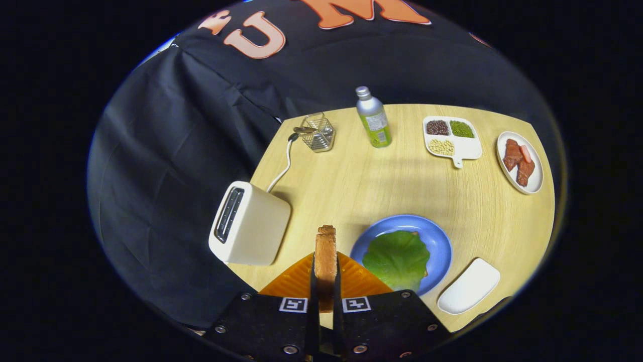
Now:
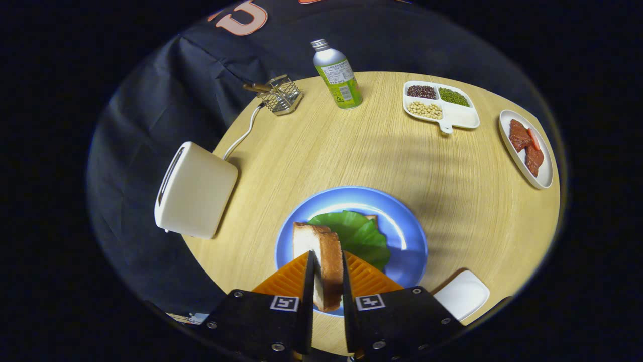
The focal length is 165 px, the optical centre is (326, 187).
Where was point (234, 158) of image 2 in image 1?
[279, 192]
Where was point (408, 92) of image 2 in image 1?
[427, 130]
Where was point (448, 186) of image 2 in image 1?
[461, 206]
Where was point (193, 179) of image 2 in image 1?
[257, 216]
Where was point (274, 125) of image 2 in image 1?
[315, 162]
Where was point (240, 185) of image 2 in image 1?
[294, 218]
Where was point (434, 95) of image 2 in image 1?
[447, 130]
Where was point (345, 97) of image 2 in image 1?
[381, 140]
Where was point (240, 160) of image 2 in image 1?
[288, 194]
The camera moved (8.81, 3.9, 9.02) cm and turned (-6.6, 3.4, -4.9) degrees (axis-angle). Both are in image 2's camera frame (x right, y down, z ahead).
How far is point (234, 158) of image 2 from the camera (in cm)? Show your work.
In image 1: (279, 192)
Lens distortion: too large to triangulate
Depth: about 43.2 cm
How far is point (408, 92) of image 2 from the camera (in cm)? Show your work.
In image 1: (427, 130)
Lens distortion: too large to triangulate
Depth: about 26.7 cm
